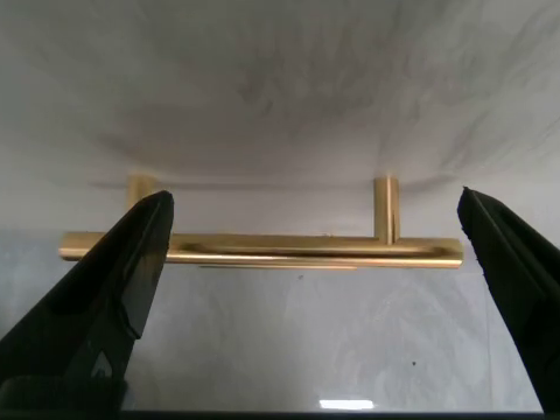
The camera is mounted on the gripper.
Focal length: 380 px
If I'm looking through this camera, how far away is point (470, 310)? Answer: It's roughly 54.4 cm from the lens.
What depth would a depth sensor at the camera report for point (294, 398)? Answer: Its depth is about 53.7 cm.
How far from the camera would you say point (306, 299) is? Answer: Maybe 55.5 cm.
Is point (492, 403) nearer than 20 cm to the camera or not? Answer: No
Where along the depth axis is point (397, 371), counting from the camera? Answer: That's 53.2 cm.
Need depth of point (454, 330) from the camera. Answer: It's 54.1 cm away.
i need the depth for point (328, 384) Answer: Maybe 53.4 cm.
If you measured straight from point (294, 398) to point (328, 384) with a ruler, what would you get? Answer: Looks like 5.2 cm.
